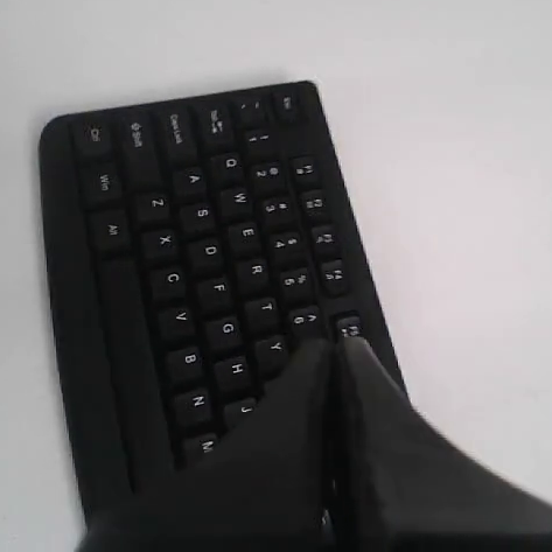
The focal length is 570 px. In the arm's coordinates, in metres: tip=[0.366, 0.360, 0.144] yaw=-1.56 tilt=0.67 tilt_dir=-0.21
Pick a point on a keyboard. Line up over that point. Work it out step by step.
Keyboard: pixel (204, 251)
Going straight down, the gripper lands at: (261, 416)
Offset right in the picture: about -0.031 m
Offset up in the picture: about 0.072 m
Picture right, in the arm's axes = (cos(yaw), sin(yaw)) = (cos(-1.56), sin(-1.56)) = (0.011, -1.000)
Picture up, in the arm's axes = (-sin(yaw), cos(yaw)) = (1.000, 0.011)
Move = offset right * picture right + offset up * picture up = -0.031 * (0.011, -1.000) + 0.072 * (1.000, 0.011) = (0.072, 0.032) m
Target = tip + move = (0.366, 0.360) + (0.072, 0.032) = (0.438, 0.392) m
Distance to move = sqrt(0.072^2 + 0.032^2) = 0.079 m
Lined up before the move (within 0.02 m)? 0.079 >= 0.02, so no
